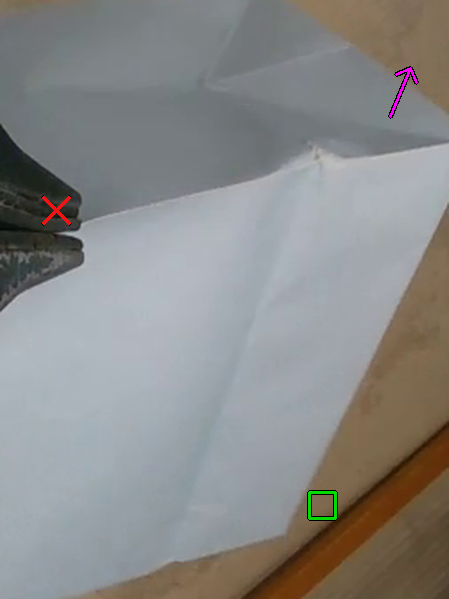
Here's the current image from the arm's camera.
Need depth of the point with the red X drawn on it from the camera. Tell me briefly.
125 mm, roughly.
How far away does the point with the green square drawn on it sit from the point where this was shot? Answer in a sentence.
It's roughly 490 mm from the lens.
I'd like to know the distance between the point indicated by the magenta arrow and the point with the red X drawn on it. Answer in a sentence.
I'd say 331 mm.
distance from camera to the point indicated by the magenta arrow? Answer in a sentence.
Its depth is about 411 mm.
